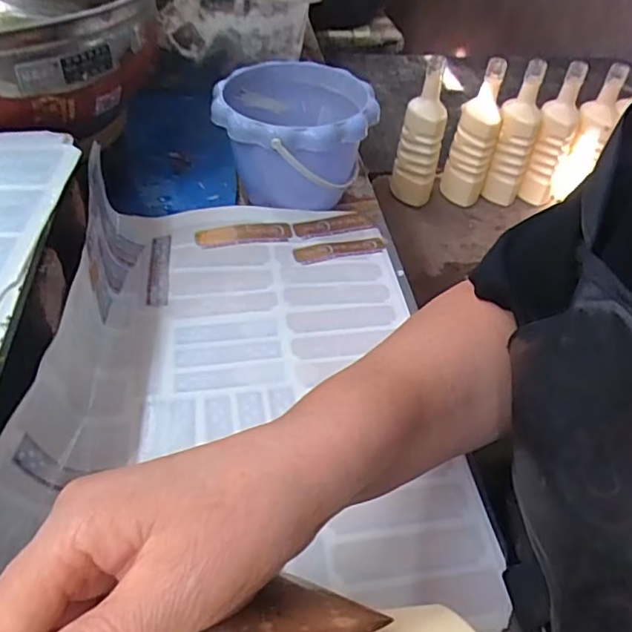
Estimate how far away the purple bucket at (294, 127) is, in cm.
57.5
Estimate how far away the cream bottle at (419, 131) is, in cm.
102.7
